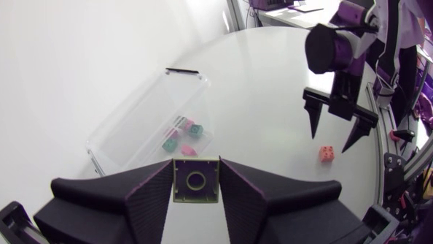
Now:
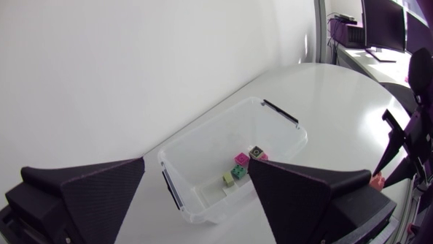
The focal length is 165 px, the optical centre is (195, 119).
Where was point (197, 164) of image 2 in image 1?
[126, 148]
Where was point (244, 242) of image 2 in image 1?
[196, 210]
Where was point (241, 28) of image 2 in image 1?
[149, 20]
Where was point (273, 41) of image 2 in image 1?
[187, 24]
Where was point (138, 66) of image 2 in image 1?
[61, 80]
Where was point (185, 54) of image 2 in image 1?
[100, 57]
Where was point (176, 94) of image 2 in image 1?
[101, 96]
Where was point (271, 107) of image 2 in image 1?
[174, 71]
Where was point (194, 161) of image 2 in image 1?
[121, 144]
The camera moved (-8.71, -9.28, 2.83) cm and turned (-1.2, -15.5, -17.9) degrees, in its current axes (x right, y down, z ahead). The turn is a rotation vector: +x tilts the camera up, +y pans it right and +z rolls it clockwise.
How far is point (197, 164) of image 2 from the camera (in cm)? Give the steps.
Match in image 1: (126, 148)
Lens distortion: too large to triangulate
Depth ≈ 41.7 cm
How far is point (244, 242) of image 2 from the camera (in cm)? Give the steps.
Match in image 1: (196, 210)
Lens distortion: too large to triangulate
Depth ≈ 29.9 cm
